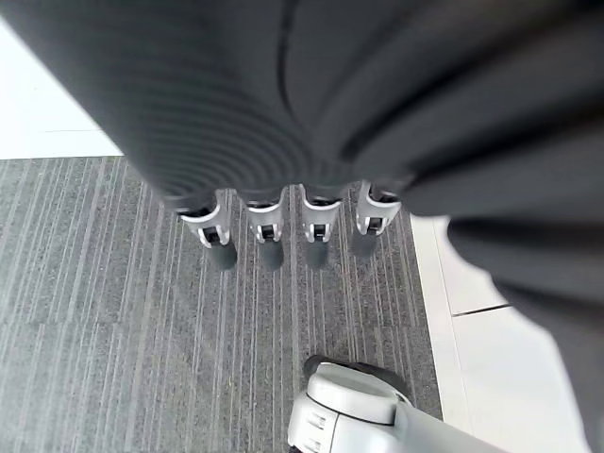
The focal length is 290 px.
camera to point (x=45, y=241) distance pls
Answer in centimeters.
approximately 62.0cm
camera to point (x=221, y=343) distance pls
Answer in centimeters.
approximately 56.4cm
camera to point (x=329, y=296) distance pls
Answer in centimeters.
approximately 58.6cm
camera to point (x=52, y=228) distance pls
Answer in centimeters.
approximately 62.7cm
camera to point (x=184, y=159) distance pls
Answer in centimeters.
approximately 7.7cm
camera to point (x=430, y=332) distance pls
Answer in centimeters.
approximately 57.3cm
